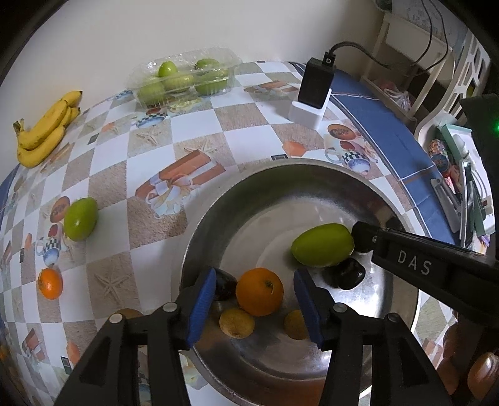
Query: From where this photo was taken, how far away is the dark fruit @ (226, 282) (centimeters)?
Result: about 13.8 centimeters
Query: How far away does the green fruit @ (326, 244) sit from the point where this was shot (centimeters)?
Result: about 14.4 centimeters
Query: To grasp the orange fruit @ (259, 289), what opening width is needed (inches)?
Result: about 1.4 inches
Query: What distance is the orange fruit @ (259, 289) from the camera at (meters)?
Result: about 0.129 meters
